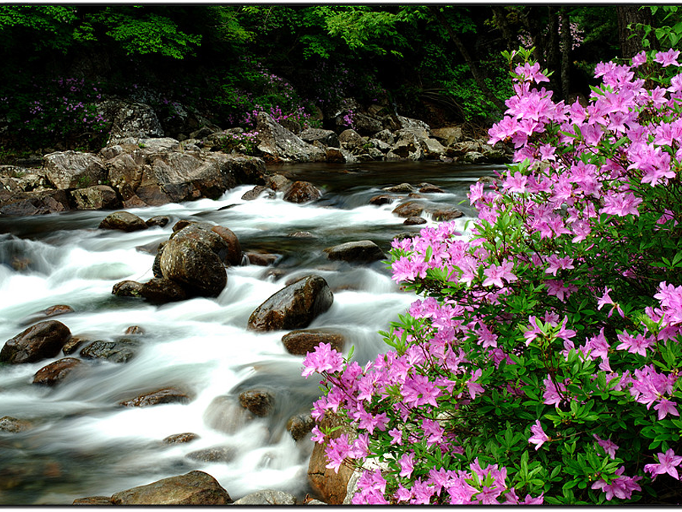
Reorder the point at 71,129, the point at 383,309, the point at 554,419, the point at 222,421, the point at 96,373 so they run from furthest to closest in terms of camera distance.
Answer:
1. the point at 71,129
2. the point at 383,309
3. the point at 96,373
4. the point at 222,421
5. the point at 554,419

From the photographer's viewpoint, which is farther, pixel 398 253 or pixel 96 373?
pixel 96 373

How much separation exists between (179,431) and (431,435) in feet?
7.15

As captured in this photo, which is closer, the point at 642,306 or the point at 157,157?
the point at 642,306

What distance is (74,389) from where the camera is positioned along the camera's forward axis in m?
3.86

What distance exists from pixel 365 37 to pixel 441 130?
5539 millimetres

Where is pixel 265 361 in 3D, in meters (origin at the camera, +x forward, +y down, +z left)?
(4.05, 0.79, 0.57)

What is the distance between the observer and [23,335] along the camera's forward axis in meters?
4.23

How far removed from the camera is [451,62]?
18194 millimetres

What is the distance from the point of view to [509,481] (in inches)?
54.9

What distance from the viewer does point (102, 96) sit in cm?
1464

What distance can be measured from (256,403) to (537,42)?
210 inches

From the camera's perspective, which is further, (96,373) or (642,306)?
(96,373)

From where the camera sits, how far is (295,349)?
166 inches

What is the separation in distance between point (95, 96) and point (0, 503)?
45.9ft

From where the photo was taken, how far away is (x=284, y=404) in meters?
3.49

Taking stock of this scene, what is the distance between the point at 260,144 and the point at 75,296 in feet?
31.6

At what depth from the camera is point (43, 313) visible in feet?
16.6

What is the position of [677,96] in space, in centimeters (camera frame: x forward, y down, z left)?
(177, -51, -109)

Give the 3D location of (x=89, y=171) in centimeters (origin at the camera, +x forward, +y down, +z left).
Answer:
(976, -153, 458)

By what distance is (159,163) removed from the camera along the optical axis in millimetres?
10221

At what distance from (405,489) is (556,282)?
0.74 metres

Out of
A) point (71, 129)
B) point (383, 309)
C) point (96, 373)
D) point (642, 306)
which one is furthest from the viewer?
point (71, 129)
